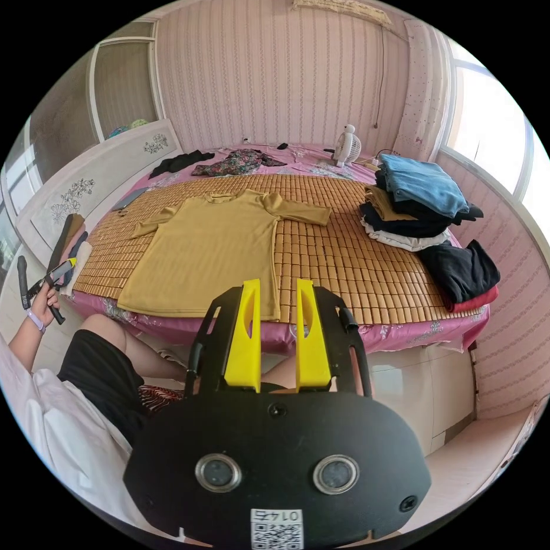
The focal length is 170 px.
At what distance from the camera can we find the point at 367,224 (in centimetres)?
42.8

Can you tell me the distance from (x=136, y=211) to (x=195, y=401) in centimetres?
98.3

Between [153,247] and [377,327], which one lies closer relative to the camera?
[377,327]

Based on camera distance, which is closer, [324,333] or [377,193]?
[324,333]

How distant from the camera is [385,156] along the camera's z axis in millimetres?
362

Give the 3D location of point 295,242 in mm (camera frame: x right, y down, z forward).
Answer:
(54, -84, 424)

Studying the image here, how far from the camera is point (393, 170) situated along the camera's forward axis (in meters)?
0.302

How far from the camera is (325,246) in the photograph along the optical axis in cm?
41.5

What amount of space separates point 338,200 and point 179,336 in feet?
2.222

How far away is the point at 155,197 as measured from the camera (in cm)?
71.2

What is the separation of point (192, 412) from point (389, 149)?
1.979 metres

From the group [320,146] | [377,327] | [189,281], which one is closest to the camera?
[377,327]

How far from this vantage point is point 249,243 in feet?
1.408

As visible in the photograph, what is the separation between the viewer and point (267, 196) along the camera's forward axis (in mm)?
570

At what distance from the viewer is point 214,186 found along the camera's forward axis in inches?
27.31

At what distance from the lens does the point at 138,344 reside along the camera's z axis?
404 mm

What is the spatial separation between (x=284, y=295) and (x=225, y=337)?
10.32 inches

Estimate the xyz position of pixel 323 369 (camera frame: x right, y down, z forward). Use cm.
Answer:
(1.9, 3.8, 5.9)

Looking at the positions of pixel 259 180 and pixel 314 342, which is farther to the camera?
pixel 259 180

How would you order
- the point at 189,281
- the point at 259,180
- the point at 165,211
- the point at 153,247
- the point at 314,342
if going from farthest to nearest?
the point at 259,180 → the point at 165,211 → the point at 153,247 → the point at 189,281 → the point at 314,342

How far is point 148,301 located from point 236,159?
0.817m

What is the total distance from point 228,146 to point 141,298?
170.4cm

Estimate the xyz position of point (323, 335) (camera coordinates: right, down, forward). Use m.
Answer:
(0.023, 0.029, 0.074)
